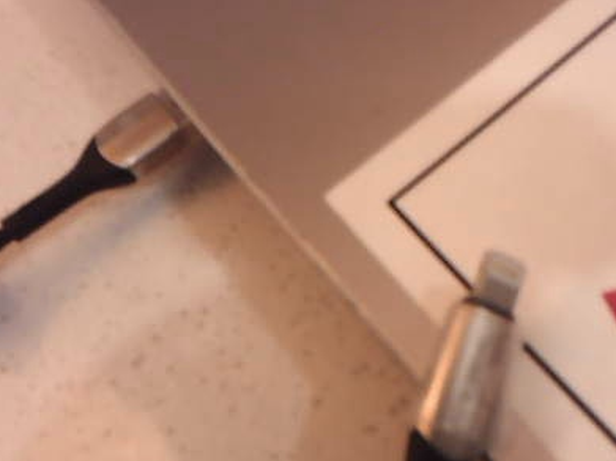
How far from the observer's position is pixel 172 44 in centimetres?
14.3

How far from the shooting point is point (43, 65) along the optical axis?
0.19m

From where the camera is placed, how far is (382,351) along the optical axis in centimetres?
12.4

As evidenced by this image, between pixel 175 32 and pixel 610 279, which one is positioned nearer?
pixel 610 279

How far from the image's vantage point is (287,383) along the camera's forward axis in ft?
0.41

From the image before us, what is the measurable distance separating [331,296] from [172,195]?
0.04m

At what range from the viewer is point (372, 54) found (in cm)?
12.7

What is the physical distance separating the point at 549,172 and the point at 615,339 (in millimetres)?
28

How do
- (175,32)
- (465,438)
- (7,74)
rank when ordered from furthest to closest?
(7,74) > (175,32) > (465,438)

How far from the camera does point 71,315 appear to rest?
0.487 ft

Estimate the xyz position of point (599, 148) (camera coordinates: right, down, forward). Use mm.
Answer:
(44, -12, 104)

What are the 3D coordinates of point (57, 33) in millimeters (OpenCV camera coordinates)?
(-62, -49, 190)

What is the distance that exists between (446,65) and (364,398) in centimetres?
5.8

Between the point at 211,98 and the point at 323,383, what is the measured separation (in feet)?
0.18

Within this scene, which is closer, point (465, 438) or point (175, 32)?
point (465, 438)

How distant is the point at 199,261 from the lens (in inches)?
5.70

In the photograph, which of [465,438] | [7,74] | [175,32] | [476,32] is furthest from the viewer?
[7,74]

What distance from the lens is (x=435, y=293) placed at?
0.336ft

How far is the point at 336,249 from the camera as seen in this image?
0.365 feet

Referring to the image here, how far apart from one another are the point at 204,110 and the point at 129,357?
0.05 metres

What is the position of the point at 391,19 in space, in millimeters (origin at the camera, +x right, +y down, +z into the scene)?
(15, -37, 129)

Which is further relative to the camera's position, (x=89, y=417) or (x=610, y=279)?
(x=89, y=417)
